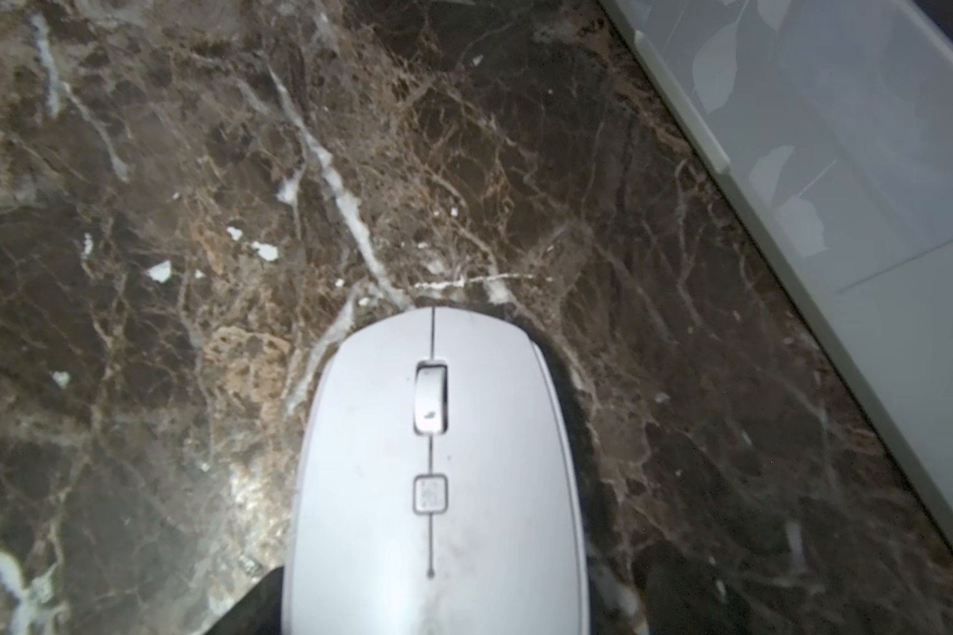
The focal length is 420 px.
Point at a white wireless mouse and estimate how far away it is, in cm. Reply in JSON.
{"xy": [437, 577], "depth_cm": 7.3}
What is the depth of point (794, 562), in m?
0.098
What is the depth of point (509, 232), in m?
0.124
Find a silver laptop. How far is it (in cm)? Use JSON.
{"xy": [867, 90], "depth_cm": 12.9}
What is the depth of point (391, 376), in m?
0.091
